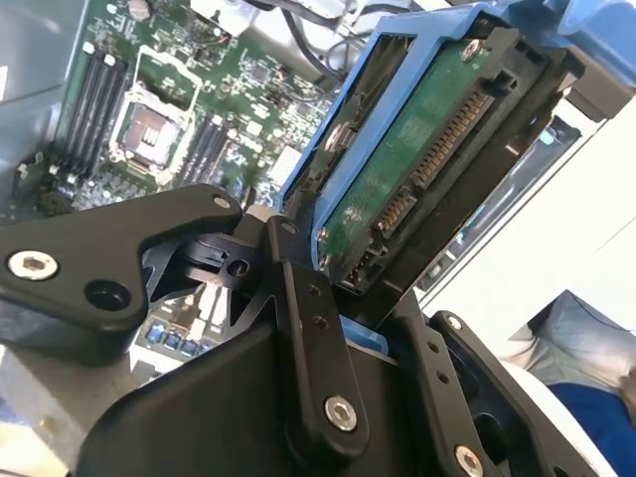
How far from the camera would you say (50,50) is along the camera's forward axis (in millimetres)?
358

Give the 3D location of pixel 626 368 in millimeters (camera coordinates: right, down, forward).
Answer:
(846, 358, 1062)

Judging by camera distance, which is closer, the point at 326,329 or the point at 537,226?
the point at 326,329

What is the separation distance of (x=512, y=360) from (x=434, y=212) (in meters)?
1.055

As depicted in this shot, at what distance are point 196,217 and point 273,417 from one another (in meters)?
0.054

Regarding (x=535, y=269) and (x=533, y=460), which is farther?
(x=535, y=269)

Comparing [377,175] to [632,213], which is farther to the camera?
[632,213]

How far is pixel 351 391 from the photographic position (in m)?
0.071

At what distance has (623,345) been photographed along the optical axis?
40.80 inches

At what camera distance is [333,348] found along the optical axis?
0.079 meters

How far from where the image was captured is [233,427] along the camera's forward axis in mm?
63

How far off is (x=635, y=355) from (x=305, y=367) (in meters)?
1.332

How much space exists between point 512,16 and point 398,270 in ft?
0.219

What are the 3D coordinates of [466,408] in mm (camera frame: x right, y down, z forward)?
(32, 37, 83)

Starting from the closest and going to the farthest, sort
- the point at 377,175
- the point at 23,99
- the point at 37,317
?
1. the point at 37,317
2. the point at 377,175
3. the point at 23,99

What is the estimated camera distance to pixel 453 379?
90mm

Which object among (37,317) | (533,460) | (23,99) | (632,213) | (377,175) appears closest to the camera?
(37,317)

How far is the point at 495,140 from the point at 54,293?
0.308 feet

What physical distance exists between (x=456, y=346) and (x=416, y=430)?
1.57 inches

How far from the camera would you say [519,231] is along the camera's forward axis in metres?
0.556

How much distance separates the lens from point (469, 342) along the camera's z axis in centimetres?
11.2

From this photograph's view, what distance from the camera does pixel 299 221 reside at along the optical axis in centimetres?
13.0

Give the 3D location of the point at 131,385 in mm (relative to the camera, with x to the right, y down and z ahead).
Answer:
(-31, 25, 67)
